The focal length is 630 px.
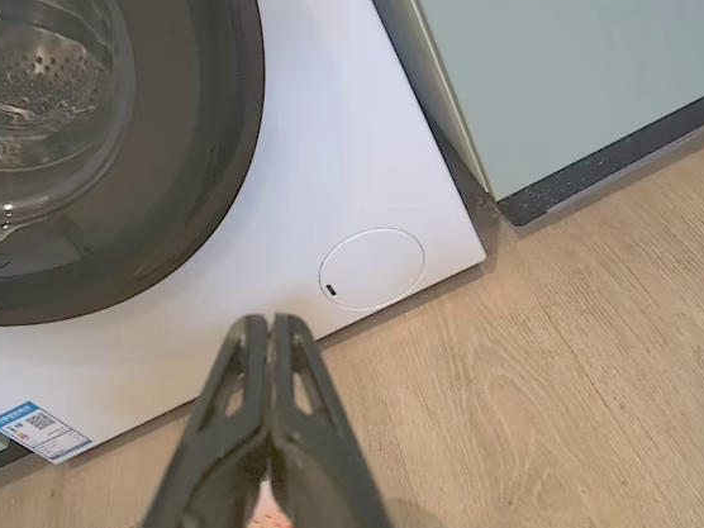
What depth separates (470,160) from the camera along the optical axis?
0.628 m

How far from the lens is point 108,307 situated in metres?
0.567

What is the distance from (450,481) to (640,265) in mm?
284

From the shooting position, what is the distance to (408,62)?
55.5cm

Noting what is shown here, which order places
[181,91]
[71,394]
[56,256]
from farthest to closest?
1. [71,394]
2. [56,256]
3. [181,91]

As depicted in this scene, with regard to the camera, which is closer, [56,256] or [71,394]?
[56,256]

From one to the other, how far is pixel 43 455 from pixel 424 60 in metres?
0.657

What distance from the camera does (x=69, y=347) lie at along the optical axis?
642 mm

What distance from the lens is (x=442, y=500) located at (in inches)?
22.92

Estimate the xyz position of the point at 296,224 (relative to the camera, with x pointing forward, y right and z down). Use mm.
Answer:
(604, -56, -38)

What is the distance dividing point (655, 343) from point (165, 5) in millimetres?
505

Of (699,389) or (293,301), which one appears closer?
(699,389)

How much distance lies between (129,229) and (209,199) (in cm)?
8.0

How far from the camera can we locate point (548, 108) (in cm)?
61.2

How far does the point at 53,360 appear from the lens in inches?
25.48

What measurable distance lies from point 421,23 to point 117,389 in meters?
0.512

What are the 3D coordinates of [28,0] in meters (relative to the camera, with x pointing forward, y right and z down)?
(0.430, -0.245, -0.200)

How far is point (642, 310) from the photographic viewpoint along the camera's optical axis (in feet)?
2.044

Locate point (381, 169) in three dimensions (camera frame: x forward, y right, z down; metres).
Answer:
(0.588, 0.025, -0.089)

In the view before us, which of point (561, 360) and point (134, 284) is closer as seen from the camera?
point (134, 284)

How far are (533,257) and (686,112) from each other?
0.678 feet

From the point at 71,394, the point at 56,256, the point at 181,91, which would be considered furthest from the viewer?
the point at 71,394

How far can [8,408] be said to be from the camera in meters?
0.686
